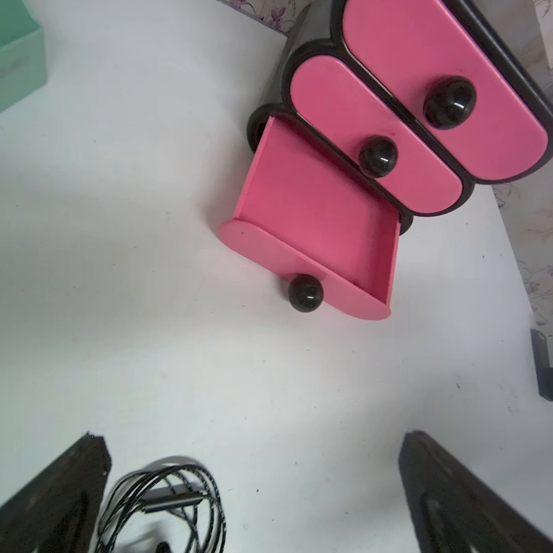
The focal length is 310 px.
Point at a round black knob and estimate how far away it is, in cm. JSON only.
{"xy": [451, 100], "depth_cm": 19.8}
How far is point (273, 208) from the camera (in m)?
0.294
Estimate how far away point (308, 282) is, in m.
0.264
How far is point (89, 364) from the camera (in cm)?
19.8
